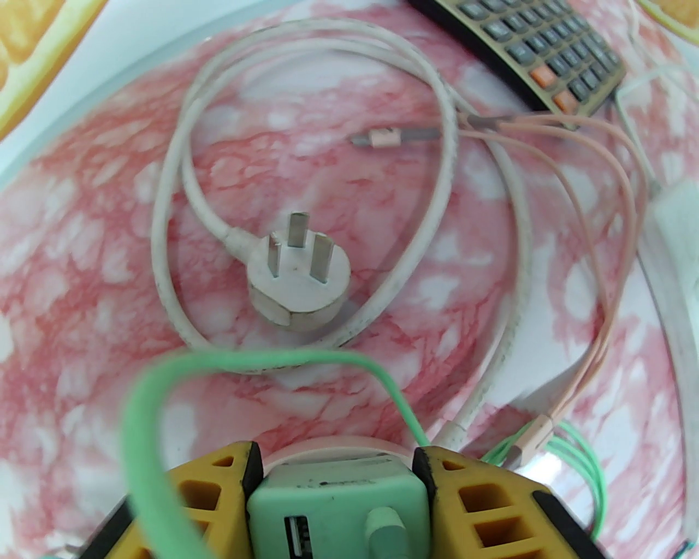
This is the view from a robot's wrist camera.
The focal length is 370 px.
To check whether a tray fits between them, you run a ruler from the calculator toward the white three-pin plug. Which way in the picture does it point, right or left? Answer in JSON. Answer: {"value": "left"}
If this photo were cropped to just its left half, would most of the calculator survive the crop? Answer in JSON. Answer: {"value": "no"}
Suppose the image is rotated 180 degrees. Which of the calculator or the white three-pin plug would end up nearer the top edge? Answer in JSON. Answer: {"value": "the white three-pin plug"}
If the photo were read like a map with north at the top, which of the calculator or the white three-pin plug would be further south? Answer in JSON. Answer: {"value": "the white three-pin plug"}
